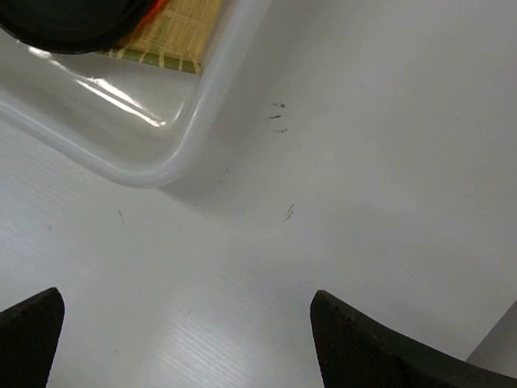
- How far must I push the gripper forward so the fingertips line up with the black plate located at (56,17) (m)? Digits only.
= 0.279
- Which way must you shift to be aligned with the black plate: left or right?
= left
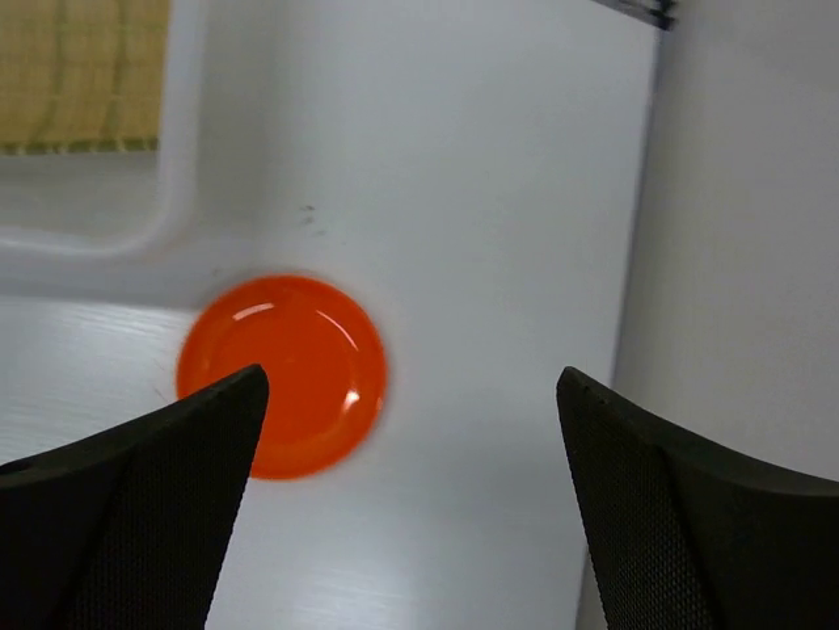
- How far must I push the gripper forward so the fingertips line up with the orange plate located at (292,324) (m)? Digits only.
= 0.166
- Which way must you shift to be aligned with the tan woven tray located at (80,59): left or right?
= left
